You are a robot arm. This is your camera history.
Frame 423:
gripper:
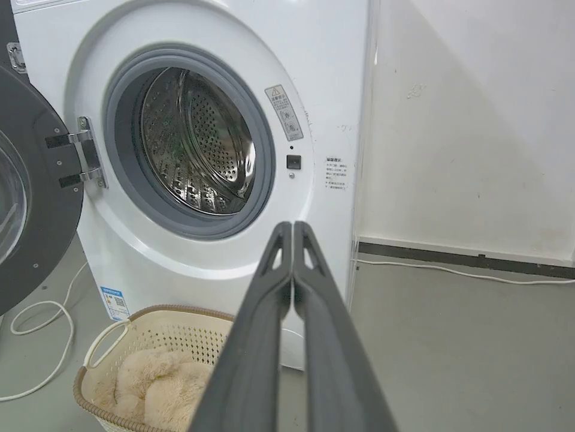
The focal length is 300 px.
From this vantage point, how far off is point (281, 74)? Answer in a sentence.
I'd estimate 405 mm.
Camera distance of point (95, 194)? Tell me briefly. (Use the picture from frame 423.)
Close to 611 mm.
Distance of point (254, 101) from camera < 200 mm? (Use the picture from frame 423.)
no
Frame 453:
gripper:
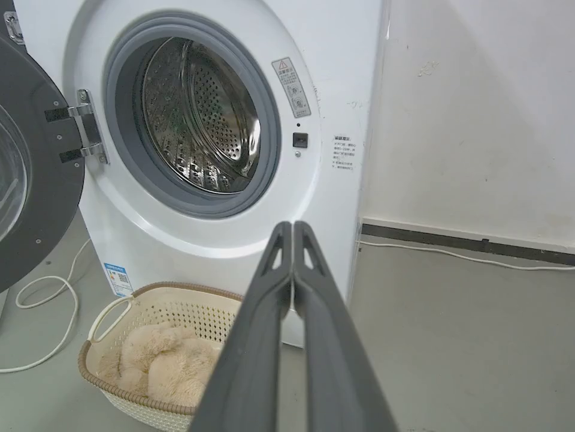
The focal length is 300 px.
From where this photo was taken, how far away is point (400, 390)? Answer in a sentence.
It's 600 mm away.
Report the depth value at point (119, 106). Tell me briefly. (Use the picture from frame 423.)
About 518 mm.
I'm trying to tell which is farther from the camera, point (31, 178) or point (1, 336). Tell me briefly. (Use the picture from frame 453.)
Probably point (1, 336).
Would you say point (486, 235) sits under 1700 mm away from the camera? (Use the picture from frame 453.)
yes
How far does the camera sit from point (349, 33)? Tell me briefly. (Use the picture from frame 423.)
349 mm or so.
